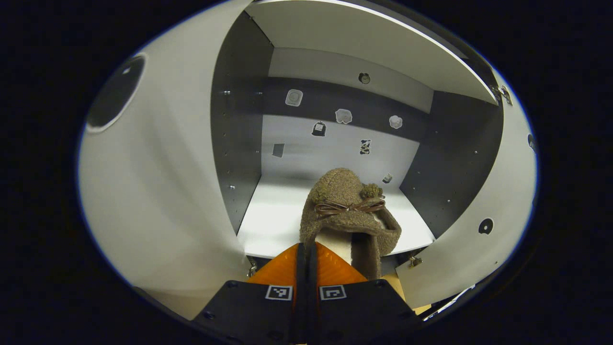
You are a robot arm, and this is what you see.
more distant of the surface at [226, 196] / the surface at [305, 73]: The surface at [305, 73].
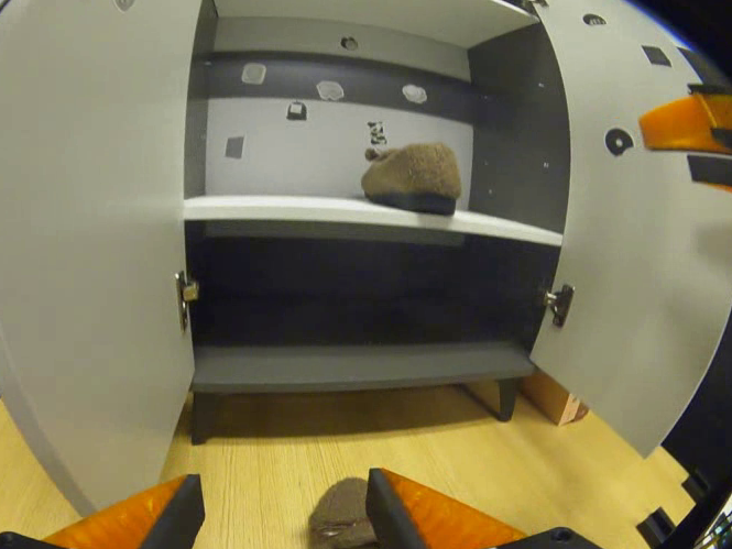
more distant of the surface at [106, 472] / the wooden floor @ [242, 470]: The wooden floor @ [242, 470].
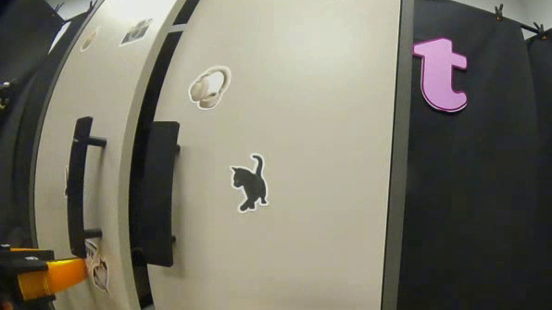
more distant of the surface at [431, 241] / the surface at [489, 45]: The surface at [489, 45].
